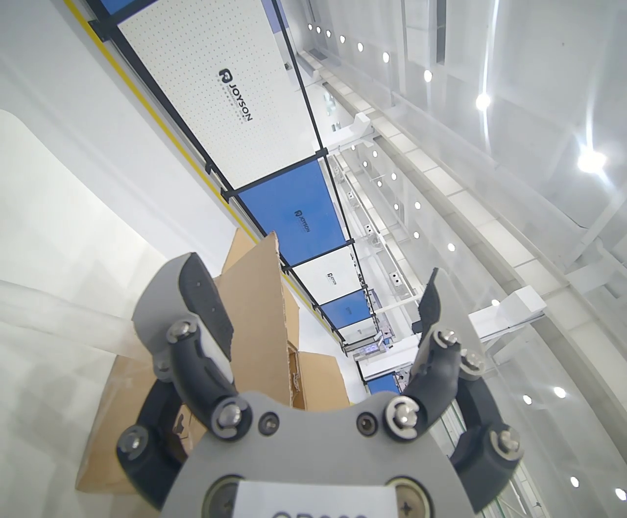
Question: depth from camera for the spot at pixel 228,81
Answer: 1.75 metres

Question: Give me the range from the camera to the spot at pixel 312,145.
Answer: 2.27 metres

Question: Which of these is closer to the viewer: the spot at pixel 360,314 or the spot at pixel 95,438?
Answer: the spot at pixel 95,438

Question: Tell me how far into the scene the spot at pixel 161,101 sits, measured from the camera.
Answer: 1.74 metres

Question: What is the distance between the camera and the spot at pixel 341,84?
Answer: 10.12 metres

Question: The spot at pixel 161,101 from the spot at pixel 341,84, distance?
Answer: 10.83 metres

